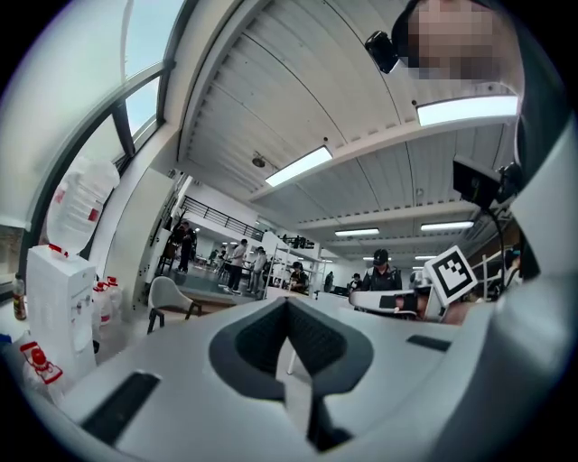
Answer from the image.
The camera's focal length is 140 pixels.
- greater camera distance (the spot at pixel (193, 133), the spot at pixel (316, 223)): The spot at pixel (316, 223).
- greater camera distance (the spot at pixel (192, 136), the spot at pixel (273, 214)): The spot at pixel (273, 214).
- greater camera distance (the spot at pixel (191, 280), the spot at pixel (321, 295)): The spot at pixel (191, 280).
- est. distance the spot at pixel (273, 214) to the spot at pixel (191, 280): 292 cm.
- the spot at pixel (167, 272) depth (from camera): 275 cm.
- real distance the spot at pixel (167, 272) to the spot at pixel (192, 136): 319 cm.
- the spot at pixel (316, 223) distance from the spot at pixel (321, 295): 294 cm.
